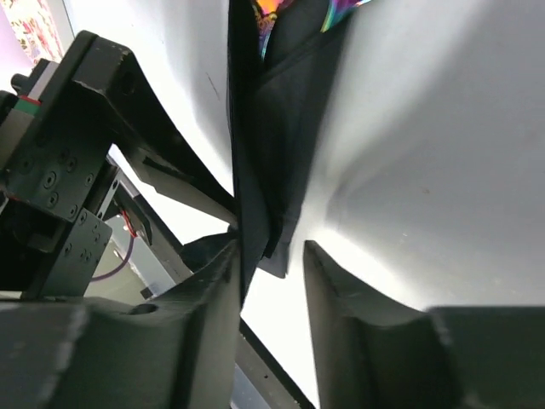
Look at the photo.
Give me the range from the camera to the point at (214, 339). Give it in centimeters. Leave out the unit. 7.9
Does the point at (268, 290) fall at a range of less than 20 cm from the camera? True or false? False
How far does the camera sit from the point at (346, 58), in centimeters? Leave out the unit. 11.0
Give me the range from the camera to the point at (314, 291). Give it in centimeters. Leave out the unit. 10.8
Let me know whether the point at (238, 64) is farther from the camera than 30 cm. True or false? False
